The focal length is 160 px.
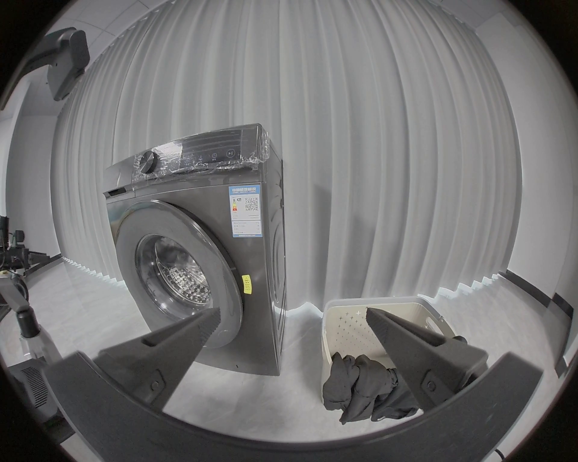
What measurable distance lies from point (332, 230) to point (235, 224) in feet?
1.683

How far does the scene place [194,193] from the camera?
31.6 cm

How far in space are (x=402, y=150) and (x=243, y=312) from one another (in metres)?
0.962

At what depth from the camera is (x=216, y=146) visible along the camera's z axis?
287 mm

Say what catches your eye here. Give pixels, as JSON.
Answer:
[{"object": "clothes", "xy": [367, 388]}]

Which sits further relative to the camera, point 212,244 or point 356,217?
point 356,217

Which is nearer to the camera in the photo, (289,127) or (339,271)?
(289,127)

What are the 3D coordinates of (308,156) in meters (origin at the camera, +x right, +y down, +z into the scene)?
(0.092, -0.360, 0.717)

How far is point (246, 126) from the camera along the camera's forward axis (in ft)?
0.924

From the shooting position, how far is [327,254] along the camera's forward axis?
0.767 metres

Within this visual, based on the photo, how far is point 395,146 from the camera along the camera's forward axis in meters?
0.638

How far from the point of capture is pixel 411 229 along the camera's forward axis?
71.0 centimetres

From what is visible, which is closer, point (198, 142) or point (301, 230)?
point (198, 142)

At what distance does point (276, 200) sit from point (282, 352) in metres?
0.673

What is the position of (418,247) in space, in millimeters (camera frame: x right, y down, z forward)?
(760, 96, 758)

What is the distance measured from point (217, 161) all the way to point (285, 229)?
489mm

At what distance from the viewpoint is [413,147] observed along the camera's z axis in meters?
0.595

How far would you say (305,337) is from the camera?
2.307 ft
